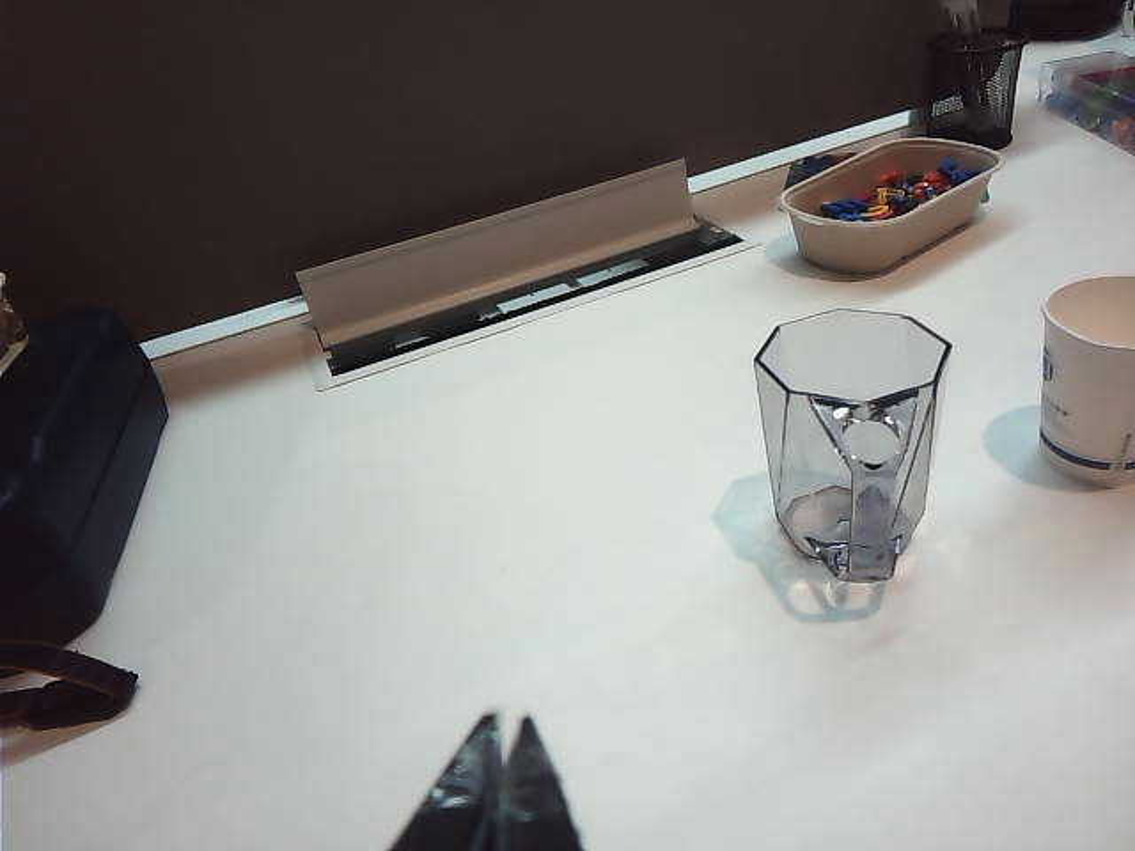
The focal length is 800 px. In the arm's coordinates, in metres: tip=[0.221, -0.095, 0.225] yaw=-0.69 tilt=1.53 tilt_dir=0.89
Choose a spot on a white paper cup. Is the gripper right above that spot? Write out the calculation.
White paper cup: pixel (1089, 314)
Going straight down, the gripper lands: below the picture
Error right in the picture ≈ 0.238 m
Error up in the picture ≈ 0.320 m
Picture right, in the arm's axes = (cos(yaw), sin(yaw)) = (cos(-0.69), sin(-0.69)) = (0.771, -0.637)
Picture up, in the arm's axes = (-sin(yaw), cos(yaw)) = (0.637, 0.771)
Move = error right × picture right + error up × picture up = 0.238 × (0.771, -0.637) + 0.320 × (0.637, 0.771) = (0.387, 0.095) m
Goal = tip + move = (0.221, -0.095) + (0.387, 0.095) = (0.608, 0.000) m
Length of the move = √(0.387² + 0.095²) = 0.398 m
Lined up (within 0.02 m)? 0.398 ≥ 0.02, so no
